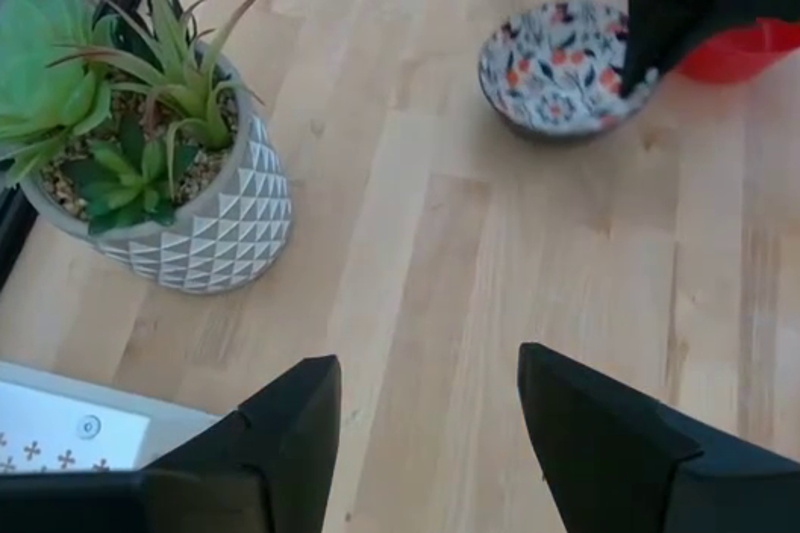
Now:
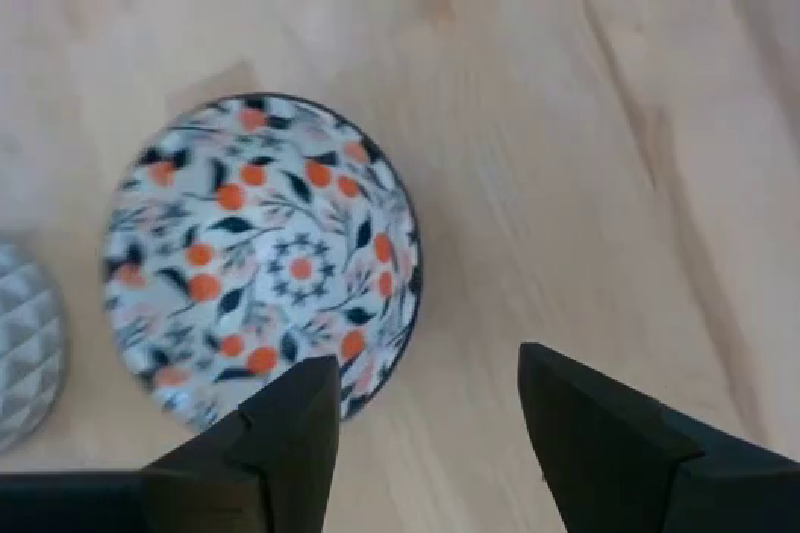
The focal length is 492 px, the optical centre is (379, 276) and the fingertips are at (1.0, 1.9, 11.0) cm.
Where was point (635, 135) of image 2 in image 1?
[668, 349]
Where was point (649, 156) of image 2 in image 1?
[669, 364]
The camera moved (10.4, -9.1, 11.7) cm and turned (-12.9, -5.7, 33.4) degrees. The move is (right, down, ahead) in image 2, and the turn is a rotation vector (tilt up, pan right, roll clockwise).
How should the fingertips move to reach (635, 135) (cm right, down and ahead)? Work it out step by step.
Same point in image 1: (668, 349)
Lens distortion: small
With the camera's turn undone = (668, 349) rotated by (12.9, 5.7, -33.4) degrees = (705, 41)
Shift in y = 41 - 135 = -94 px
Pixels from centre = 41 - 276 = -235 px
Depth = (focal length * move down - pixels from centre * move ahead) / shift = (492 * (-9.1) - (-235) * 11.7) / (-94) = (-4477.2 - (-2749.5)) / (-94) = -1727.7 / (-94) = 18.4 cm
Right of the camera = (x - centre x) * depth / focal length = (635 - 379) * 18.4 / 492 = 9.6 cm
Down from the camera = (y - centre y) * depth / focal length = (135 - 276) * 18.4 / 492 = -5.3 cm
Offset = (right, down, depth) - fingertips = (9.6, -5.3, 18.4) - (1.0, 1.9, 11.0) = (8.6, -7.2, 7.4) cm
Is that point where the fingertips would close? no
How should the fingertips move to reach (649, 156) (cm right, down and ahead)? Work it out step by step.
Same point in image 1: (669, 364)
Lens distortion: small
With the camera's turn undone = (669, 364) rotated by (12.9, 5.7, -33.4) degrees = (713, 56)
Shift in y = 56 - 156 = -100 px
Pixels from centre = 56 - 276 = -220 px
Depth = (focal length * move down - pixels from centre * move ahead) / shift = (492 * (-9.1) - (-220) * 11.7) / (-100) = (-4477.2 - (-2574)) / (-100) = -1903.2 / (-100) = 19.0 cm
Right of the camera = (x - centre x) * depth / focal length = (649 - 379) * 19.0 / 492 = 10.4 cm
Down from the camera = (y - centre y) * depth / focal length = (156 - 276) * 19.0 / 492 = -4.6 cm
Offset = (right, down, depth) - fingertips = (10.4, -4.6, 19.0) - (1.0, 1.9, 11.0) = (9.4, -6.5, 8.0) cm
Is that point where the fingertips would close? no
